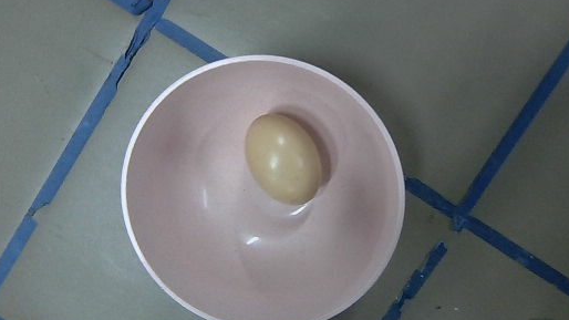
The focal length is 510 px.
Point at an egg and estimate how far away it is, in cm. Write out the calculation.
Position in the image: (281, 151)
Opposite edges: (250, 126), (316, 191)
Size in the image = √((316 - 250)² + (191 - 126)²) = 93 px
Physical size ≈ 5.5 cm
Distance = focal length · physical size / size in the image = 510 · 5.5 / 93 = 30.2 cm
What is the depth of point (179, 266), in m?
0.28
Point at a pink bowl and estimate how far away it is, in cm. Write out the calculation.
Position in the image: (251, 261)
Opposite edges: (122, 193), (403, 193)
Size in the image = 403 - 122 = 281 px
Physical size ≈ 15.2 cm
Distance = focal length · physical size / size in the image = 510 · 15.2 / 281 = 27.6 cm
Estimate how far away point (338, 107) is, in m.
0.29
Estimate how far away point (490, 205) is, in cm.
32.5
